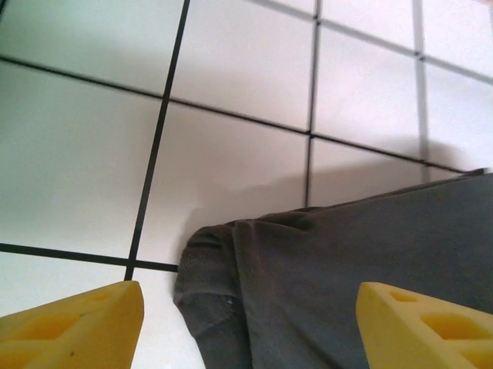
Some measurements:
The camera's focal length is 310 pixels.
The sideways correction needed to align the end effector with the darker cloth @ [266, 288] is 10 mm to the right.
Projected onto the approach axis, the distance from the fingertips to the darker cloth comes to 56 mm.
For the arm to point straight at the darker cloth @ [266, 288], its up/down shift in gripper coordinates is 53 mm down.
